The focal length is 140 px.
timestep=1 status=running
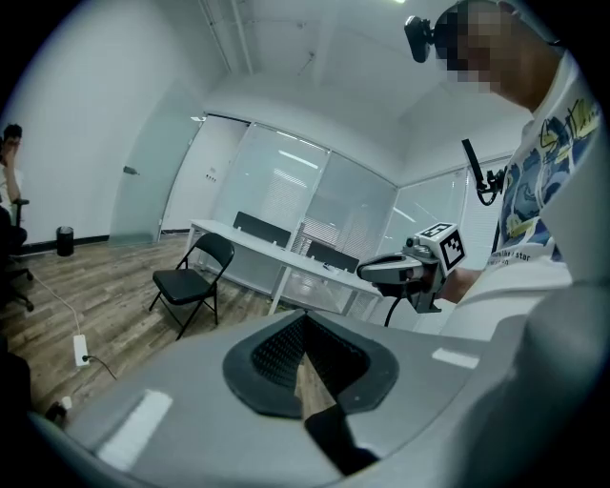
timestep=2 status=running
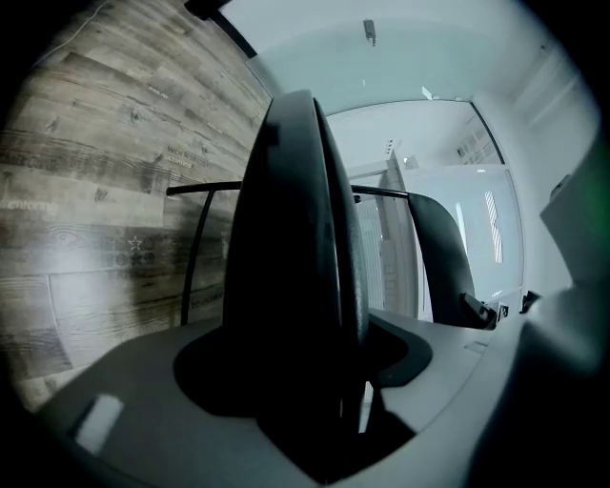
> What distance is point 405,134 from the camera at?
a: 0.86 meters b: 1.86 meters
b
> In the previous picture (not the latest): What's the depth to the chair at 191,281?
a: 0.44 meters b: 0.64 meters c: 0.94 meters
c
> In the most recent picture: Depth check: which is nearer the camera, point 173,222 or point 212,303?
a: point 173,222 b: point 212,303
a
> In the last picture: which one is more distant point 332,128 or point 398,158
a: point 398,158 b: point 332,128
b
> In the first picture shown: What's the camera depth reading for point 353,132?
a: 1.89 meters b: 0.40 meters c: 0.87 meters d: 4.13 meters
a
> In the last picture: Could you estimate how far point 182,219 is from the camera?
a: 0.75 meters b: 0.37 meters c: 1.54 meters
b
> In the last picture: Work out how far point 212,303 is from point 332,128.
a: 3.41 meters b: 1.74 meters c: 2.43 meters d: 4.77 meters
c
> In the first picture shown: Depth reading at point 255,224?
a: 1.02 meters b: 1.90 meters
b
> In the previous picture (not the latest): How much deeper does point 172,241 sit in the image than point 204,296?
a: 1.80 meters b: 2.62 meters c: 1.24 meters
c
